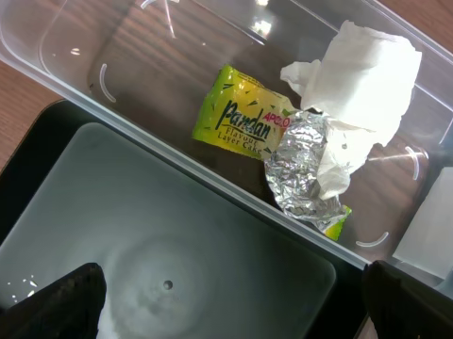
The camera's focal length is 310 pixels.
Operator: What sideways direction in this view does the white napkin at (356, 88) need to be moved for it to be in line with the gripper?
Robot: Left.
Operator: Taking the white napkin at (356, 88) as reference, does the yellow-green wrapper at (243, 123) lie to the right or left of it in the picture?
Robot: Left.
